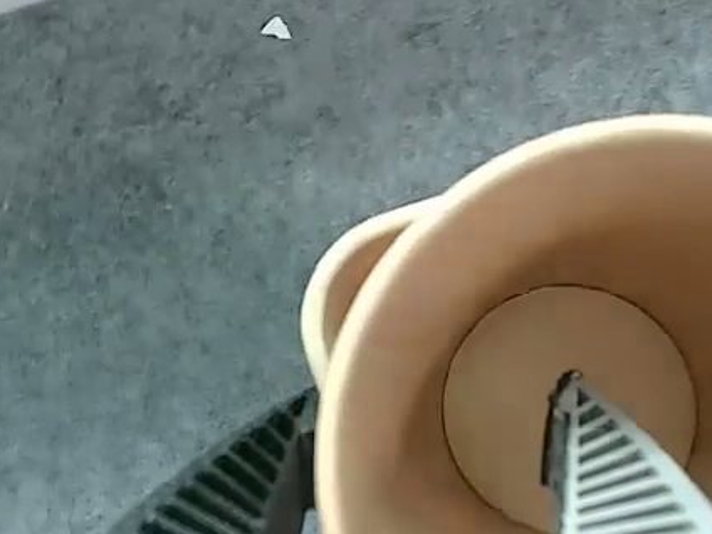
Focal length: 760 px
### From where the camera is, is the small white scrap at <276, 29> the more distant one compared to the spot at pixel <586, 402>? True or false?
true

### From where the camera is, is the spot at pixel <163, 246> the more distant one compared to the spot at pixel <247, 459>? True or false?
true

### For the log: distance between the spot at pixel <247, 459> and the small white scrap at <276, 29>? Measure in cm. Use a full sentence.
The real-world distance between the spot at pixel <247, 459> and the small white scrap at <276, 29> is approximately 23.4 cm.

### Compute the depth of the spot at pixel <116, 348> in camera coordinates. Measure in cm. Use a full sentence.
Measured from the camera, the spot at pixel <116, 348> is 28.0 cm away.

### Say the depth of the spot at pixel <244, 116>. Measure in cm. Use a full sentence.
Seen from the camera, the spot at pixel <244, 116> lies at a depth of 30.1 cm.

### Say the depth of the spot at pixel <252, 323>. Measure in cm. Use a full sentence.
By my estimate, the spot at pixel <252, 323> is 27.7 cm from the camera.

